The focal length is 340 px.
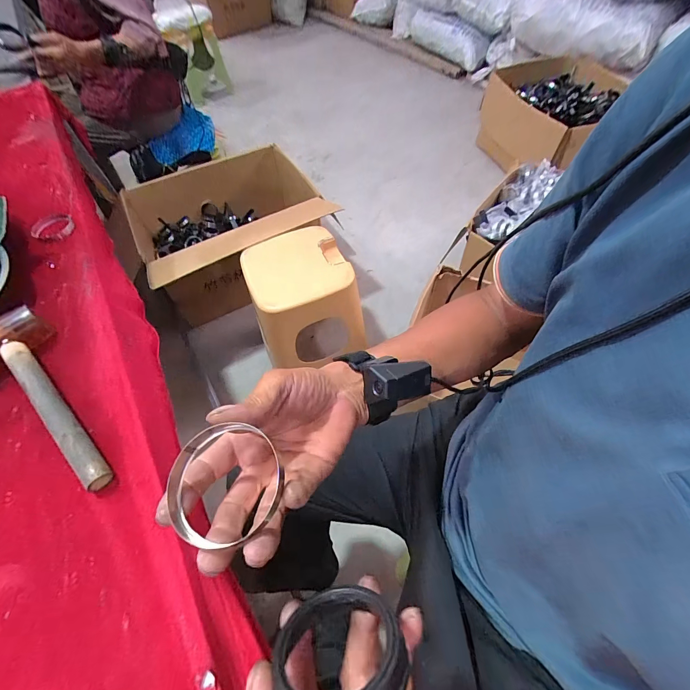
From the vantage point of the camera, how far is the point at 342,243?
1503 mm

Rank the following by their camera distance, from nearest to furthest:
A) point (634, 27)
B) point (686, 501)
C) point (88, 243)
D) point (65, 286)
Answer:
point (686, 501) → point (65, 286) → point (88, 243) → point (634, 27)

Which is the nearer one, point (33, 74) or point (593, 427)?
point (593, 427)

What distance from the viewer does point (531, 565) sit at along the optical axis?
313 millimetres

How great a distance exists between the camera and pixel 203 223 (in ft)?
4.38

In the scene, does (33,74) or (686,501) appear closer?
(686,501)

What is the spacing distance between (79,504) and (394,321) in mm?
1192

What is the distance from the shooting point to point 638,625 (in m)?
0.22

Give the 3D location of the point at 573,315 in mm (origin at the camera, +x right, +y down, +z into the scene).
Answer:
(170, -22, 256)

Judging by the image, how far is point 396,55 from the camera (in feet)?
5.12

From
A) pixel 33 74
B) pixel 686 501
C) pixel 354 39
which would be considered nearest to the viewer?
pixel 686 501

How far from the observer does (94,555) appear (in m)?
0.37

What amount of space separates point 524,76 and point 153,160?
1.80 metres

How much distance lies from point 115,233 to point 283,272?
823mm

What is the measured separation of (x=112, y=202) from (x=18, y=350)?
1.01m

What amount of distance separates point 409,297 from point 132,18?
1.19 m

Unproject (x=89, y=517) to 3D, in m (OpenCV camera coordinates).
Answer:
(-0.289, 0.196, 0.389)

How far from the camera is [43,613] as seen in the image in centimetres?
34.7

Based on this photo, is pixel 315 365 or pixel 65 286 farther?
pixel 315 365

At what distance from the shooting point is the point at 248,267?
2.995 feet

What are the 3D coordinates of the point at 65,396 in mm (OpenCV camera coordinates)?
(-381, 71, 468)

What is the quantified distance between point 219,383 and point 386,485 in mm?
869

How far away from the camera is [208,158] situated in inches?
50.57
